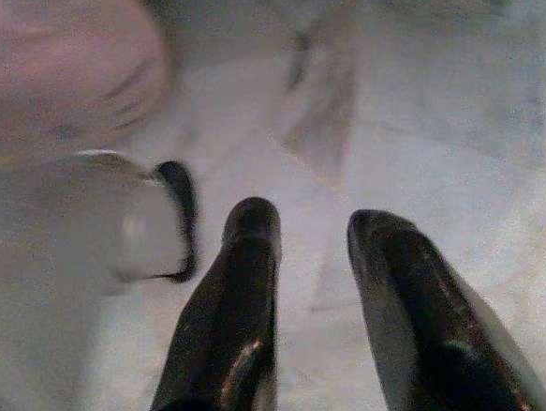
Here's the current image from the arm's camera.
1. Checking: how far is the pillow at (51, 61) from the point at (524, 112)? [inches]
Around 27.5 in.
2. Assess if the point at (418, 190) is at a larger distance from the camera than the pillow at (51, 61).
Yes
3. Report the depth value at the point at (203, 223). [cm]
I'd estimate 61.5 cm.
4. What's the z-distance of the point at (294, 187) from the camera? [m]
Roughly 0.632 m from the viewpoint.
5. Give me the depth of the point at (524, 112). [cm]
Around 63.1 cm.
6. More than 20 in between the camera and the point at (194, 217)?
Yes
